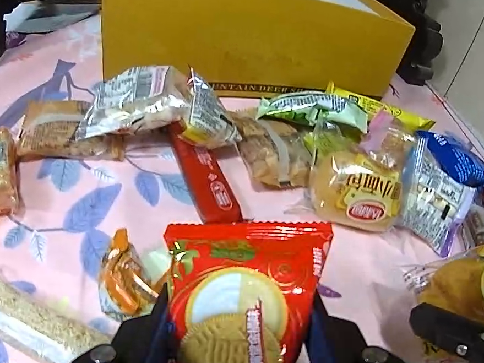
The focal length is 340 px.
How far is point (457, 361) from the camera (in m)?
0.124
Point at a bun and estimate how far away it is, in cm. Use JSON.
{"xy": [354, 190], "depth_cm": 22.5}
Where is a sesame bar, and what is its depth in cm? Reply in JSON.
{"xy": [34, 323], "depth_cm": 13.9}
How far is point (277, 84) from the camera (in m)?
0.336
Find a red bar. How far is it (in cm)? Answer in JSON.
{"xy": [207, 180], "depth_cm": 23.7}
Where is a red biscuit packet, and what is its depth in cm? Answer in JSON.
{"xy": [243, 328], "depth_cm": 9.6}
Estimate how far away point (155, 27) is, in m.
0.260
